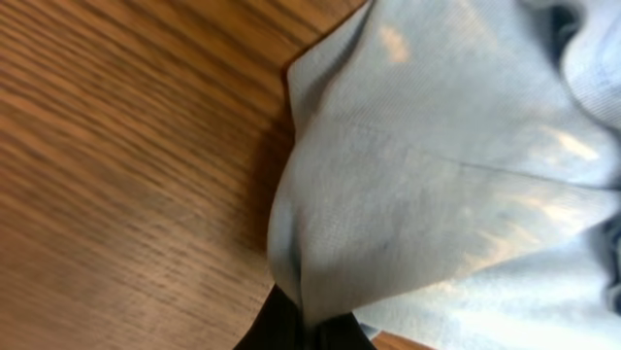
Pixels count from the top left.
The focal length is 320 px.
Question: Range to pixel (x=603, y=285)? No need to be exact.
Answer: About 5 in.

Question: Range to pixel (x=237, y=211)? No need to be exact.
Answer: About 4 in.

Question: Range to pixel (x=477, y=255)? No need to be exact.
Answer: About 4 in.

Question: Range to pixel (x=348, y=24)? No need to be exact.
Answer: About 4 in.

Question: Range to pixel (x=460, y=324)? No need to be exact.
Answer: About 5 in.

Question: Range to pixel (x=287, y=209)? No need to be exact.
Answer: About 4 in.

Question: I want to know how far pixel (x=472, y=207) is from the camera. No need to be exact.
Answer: About 4 in.

